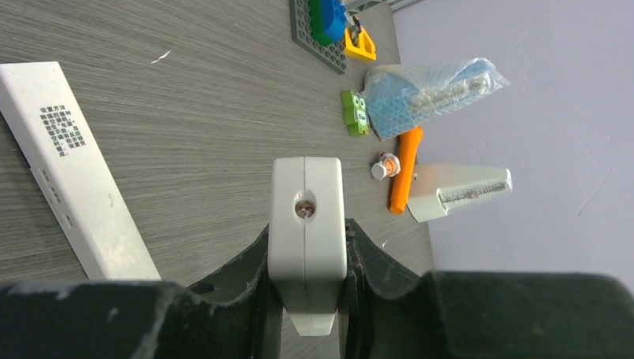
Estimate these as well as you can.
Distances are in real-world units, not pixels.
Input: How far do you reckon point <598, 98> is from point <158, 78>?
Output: ~32.3 inches.
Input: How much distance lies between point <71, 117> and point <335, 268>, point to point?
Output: ~7.3 inches.
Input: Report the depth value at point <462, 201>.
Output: ~27.5 inches.
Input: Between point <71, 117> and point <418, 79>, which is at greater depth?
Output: Point <418, 79>.
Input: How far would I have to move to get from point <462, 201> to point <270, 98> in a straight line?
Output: ~19.3 inches.
